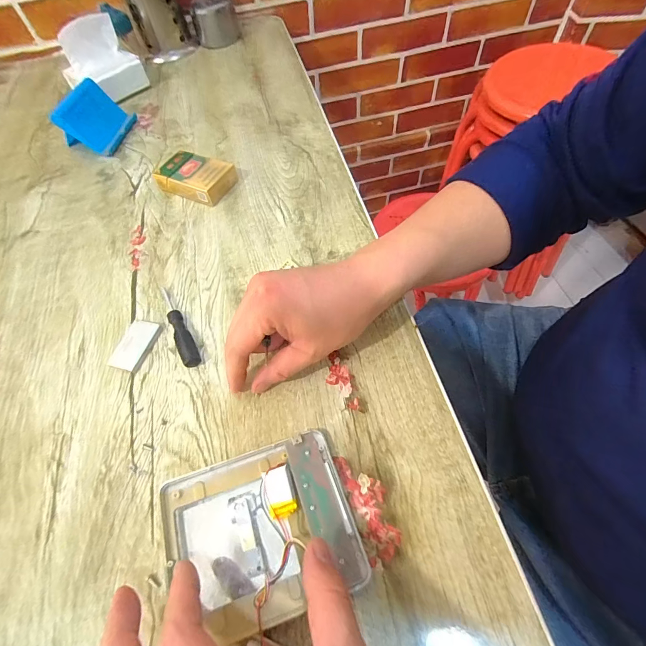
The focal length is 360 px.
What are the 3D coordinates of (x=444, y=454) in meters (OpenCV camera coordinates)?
(0.091, 0.099, 0.269)

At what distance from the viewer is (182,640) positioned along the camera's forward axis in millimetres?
166

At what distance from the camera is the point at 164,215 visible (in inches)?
17.09

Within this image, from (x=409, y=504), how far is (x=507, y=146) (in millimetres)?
309

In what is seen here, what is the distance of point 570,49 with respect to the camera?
843mm

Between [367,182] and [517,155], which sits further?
[367,182]

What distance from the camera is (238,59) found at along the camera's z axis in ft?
2.112

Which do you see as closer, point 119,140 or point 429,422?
point 429,422

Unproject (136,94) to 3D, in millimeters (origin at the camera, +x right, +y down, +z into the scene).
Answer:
(-307, -375, 589)

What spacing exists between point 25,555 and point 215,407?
0.161 metres

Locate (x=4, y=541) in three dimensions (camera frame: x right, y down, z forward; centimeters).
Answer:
(-23.3, 15.9, 26.2)

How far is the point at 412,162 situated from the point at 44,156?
0.992m

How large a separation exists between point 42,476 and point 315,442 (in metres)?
0.218

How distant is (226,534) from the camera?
255 millimetres

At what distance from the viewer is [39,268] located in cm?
40.4

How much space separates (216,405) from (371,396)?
0.430 ft

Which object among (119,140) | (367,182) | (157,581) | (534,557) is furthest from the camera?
(367,182)

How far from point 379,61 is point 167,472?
39.71 inches

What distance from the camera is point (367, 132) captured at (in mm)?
1051

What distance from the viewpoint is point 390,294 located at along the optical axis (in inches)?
11.07

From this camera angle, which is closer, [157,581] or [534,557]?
[157,581]

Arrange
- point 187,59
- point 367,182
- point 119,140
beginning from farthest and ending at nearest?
point 367,182, point 187,59, point 119,140

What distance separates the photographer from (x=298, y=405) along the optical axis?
0.976 feet
